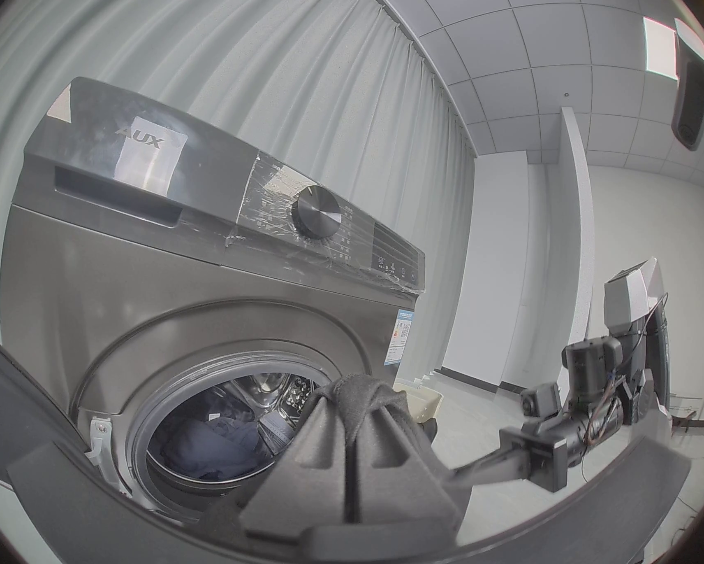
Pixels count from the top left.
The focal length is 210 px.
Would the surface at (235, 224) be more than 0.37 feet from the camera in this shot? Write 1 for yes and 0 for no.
1
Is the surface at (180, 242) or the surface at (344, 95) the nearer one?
The surface at (180, 242), it seems.
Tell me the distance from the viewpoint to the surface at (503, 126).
Approximately 6.0 feet.
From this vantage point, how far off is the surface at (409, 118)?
Approximately 4.2 feet.
